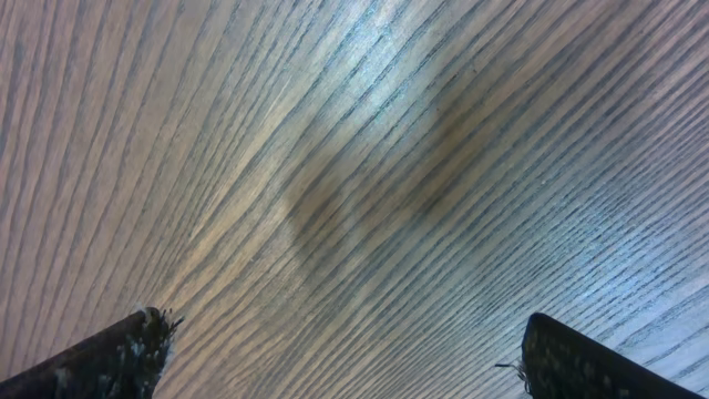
How far away does point (538, 356) sit from the point where this was shot? (Unit: mm) No need to be exact. Number only. 89
How far away does point (469, 143) sit from the point where this was shot? (Unit: mm) No need to be exact. Number only. 134
How far away does point (178, 297) sit from the point where this was shot? (Unit: mm) No need to be exact. Number only. 193
How far away does point (468, 381) sit from the point where this was shot? (Unit: mm) No need to be exact. Number only. 166
How far away does point (83, 359) sit from the point where this was shot? (Unit: mm) No need to be exact. Number only. 64
